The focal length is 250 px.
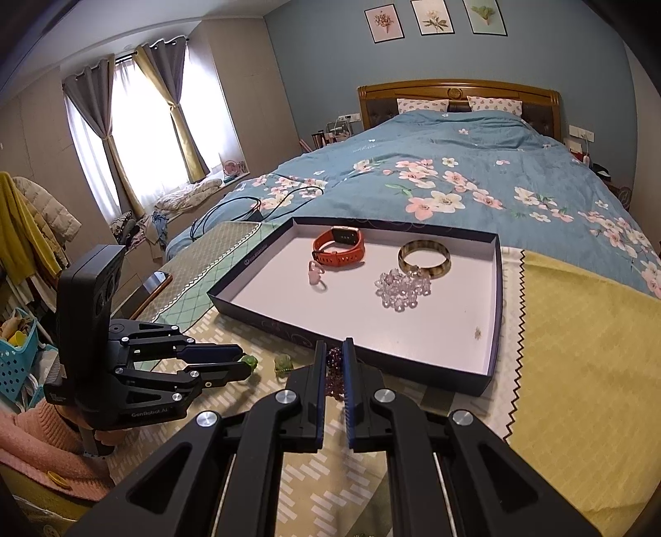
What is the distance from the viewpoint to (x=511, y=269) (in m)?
0.24

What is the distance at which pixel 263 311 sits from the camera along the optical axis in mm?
277

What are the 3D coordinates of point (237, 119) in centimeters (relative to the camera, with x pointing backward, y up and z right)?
(-197.0, 162.8, -92.7)

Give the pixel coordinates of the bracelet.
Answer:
(335, 372)

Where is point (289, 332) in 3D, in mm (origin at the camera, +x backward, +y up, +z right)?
(-220, -41, -37)

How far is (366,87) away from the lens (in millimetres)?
1802

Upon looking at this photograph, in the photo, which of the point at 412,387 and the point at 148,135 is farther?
the point at 148,135

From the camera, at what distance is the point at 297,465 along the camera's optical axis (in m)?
0.15

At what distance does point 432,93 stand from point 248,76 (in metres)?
1.81

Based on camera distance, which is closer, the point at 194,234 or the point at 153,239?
the point at 194,234

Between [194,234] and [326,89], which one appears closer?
[194,234]

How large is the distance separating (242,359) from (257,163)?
2.61 meters

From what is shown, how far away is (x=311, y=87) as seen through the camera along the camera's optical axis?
2102 mm

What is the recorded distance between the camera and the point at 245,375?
0.20 metres

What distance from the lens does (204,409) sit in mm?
192

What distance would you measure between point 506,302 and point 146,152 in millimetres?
2734

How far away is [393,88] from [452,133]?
98.2 cm

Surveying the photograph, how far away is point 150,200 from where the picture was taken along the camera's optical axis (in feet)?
6.17
